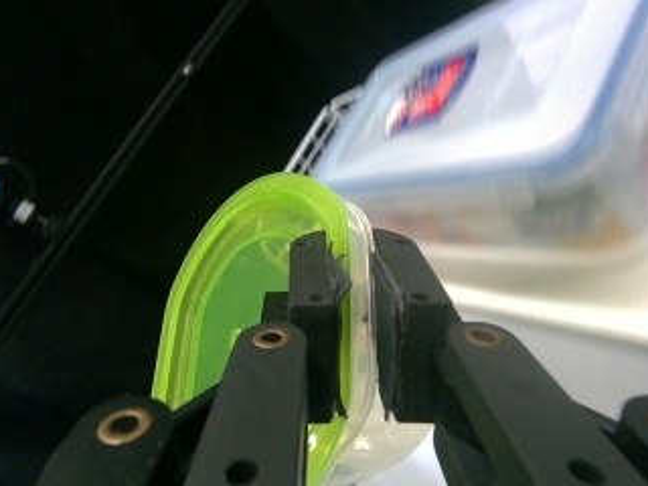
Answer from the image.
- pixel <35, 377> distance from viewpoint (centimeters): 107.4
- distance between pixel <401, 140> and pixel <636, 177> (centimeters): 10.7
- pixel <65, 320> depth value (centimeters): 111.0
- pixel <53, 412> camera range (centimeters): 110.0
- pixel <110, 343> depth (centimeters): 117.7
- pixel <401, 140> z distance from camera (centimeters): 23.5
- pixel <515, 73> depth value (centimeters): 19.3
